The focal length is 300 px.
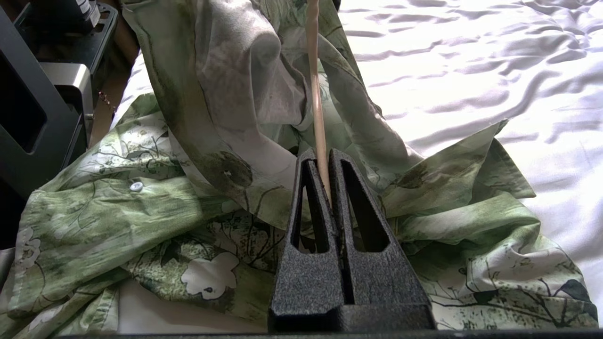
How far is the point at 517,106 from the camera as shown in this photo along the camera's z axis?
1.159 feet

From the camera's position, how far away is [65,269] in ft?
0.868

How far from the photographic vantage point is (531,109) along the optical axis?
34.7 centimetres

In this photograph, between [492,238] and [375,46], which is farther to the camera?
[375,46]

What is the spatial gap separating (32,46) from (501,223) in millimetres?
722

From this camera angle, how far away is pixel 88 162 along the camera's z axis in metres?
0.337

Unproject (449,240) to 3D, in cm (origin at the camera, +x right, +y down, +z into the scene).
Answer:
(10.9, 5.2, 22.6)

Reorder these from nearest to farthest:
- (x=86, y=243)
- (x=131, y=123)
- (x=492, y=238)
(x=492, y=238), (x=86, y=243), (x=131, y=123)

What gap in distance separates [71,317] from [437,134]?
0.391 meters

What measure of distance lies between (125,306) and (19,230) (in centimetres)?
13.8

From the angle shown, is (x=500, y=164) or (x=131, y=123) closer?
(x=500, y=164)

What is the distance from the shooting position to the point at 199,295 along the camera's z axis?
244 millimetres

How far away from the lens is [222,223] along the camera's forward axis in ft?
0.916

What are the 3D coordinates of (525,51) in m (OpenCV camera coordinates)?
(0.298, -0.159, 0.403)

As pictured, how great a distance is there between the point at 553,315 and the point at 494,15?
0.441 meters

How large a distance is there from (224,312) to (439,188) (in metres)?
0.195

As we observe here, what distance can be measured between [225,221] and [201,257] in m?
0.038

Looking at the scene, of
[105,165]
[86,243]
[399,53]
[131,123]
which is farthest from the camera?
[399,53]

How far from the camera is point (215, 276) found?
0.825ft

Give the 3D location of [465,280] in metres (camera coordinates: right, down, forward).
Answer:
(0.126, 0.085, 0.233)

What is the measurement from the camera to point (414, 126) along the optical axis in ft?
1.155

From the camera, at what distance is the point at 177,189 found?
31.4cm

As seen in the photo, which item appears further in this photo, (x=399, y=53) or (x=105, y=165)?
(x=399, y=53)
